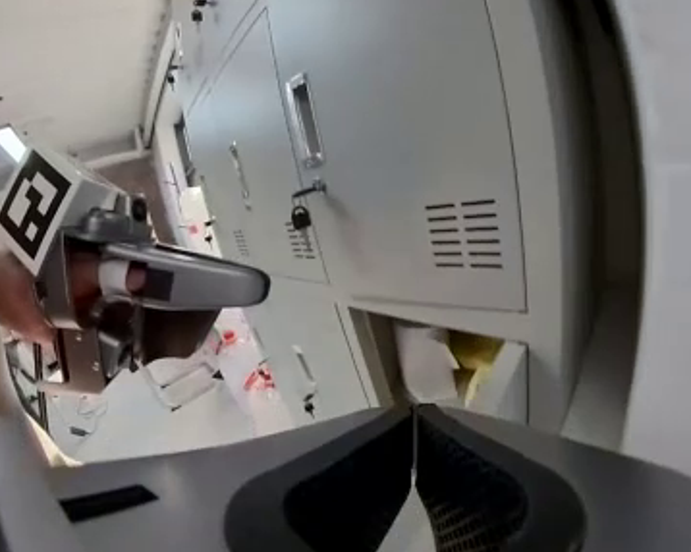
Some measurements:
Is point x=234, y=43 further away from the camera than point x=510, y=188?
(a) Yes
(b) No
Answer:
(a)
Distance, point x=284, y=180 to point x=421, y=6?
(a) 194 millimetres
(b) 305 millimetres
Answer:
(b)
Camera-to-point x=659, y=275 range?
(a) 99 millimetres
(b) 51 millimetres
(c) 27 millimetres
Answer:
(a)
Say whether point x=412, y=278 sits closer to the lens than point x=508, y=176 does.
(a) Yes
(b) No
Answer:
(b)
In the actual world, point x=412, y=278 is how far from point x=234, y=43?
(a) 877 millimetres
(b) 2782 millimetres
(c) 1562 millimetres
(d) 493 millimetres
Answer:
(d)
